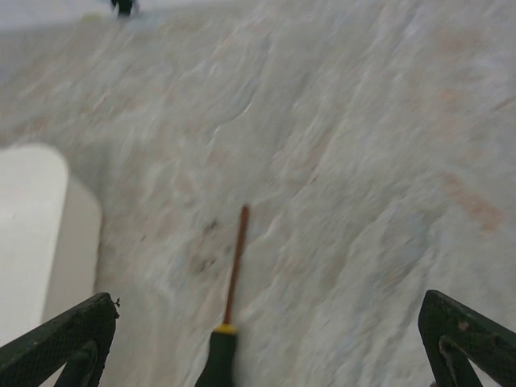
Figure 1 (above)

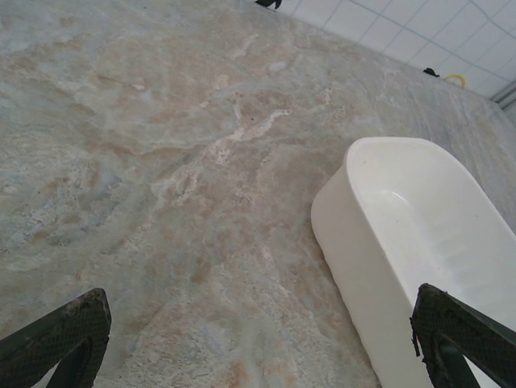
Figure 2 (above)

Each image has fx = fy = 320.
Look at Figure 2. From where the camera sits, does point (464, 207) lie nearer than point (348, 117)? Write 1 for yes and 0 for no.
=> 1
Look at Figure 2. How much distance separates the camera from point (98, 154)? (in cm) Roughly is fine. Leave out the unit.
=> 21
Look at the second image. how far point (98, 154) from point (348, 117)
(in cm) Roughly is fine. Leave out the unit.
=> 28
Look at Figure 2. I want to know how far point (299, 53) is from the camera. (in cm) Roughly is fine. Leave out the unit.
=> 40
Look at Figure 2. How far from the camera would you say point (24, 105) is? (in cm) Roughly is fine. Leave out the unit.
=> 20
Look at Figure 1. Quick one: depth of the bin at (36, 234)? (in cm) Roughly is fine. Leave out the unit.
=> 28
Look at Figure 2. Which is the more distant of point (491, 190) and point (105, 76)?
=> point (491, 190)
